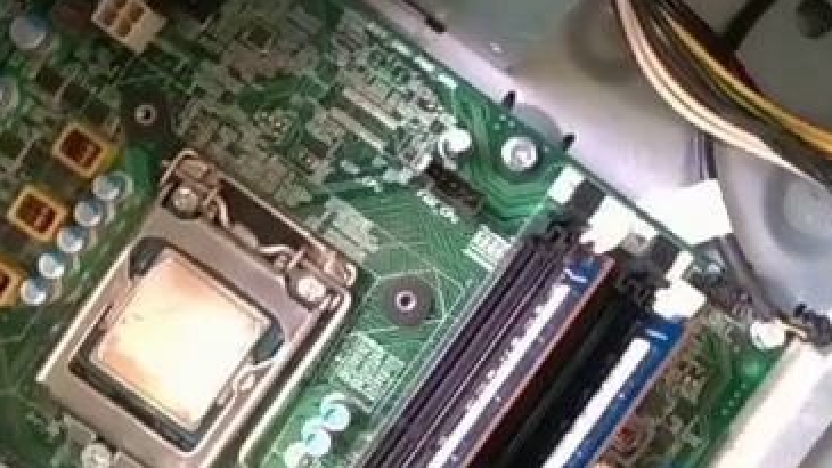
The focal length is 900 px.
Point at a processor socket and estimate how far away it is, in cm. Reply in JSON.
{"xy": [185, 352], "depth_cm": 20.8}
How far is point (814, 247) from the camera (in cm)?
22.3
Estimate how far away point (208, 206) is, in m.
0.208
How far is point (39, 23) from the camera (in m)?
0.203
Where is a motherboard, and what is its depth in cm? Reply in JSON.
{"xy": [119, 229], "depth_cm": 20.9}
